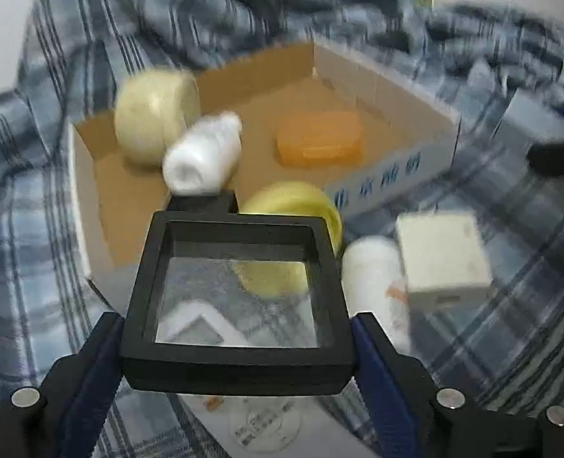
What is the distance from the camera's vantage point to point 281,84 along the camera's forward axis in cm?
36.0

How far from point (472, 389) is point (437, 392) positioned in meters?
0.106

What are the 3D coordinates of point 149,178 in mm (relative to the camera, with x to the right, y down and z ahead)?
(-100, -38, 290)

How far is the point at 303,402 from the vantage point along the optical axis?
152 millimetres

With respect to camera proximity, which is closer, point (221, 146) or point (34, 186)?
point (221, 146)

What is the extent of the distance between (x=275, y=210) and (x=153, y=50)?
0.242 meters

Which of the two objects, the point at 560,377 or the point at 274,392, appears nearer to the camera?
the point at 274,392

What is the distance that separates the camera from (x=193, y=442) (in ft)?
0.518

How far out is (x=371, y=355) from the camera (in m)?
0.095

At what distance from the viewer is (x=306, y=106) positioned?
13.29 inches

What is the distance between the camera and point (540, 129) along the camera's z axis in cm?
17.6

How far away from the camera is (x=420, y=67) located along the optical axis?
1.177 ft

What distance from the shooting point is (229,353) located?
0.331ft

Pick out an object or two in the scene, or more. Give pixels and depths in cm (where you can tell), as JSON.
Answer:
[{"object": "cardboard box", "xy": [394, 159], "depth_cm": 22.2}, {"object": "clear window", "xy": [238, 295]}]

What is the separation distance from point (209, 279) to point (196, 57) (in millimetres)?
293

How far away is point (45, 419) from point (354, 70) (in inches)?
12.89

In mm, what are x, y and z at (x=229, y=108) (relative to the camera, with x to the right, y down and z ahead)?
(-46, -109, 346)

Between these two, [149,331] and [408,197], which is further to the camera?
[408,197]
